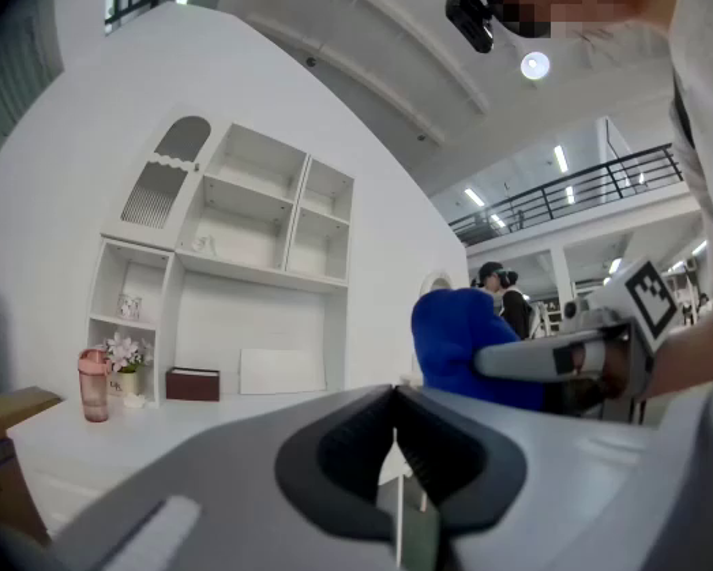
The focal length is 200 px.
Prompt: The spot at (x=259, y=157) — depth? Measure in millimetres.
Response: About 980 millimetres from the camera.

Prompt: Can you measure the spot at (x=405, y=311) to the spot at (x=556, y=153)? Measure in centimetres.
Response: It comes to 597.5 centimetres.

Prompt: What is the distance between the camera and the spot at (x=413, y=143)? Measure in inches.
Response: 183.8 inches from the camera.

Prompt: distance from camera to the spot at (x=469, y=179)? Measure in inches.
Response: About 188.3 inches.

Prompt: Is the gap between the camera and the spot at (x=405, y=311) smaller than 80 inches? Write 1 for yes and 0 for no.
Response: 1

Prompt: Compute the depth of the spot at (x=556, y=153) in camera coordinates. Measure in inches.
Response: It's 122.3 inches away.

